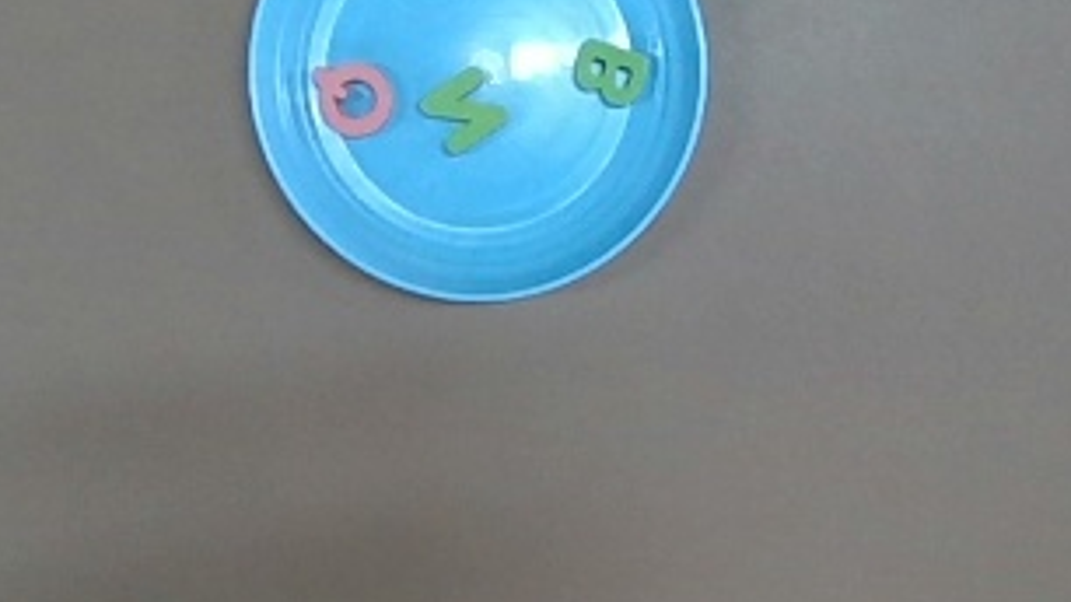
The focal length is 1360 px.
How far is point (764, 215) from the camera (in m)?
0.617
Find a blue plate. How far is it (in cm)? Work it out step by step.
Location: (474, 26)
Endpoints: (250, 70), (705, 70)
Apparent size = 705 - 250 = 455 px
Physical size: about 19.9 cm
Depth = focal length * physical size / apparent size = 1360 * 19.9 / 455 = 59.5 cm
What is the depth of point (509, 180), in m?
0.609
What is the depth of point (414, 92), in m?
0.605
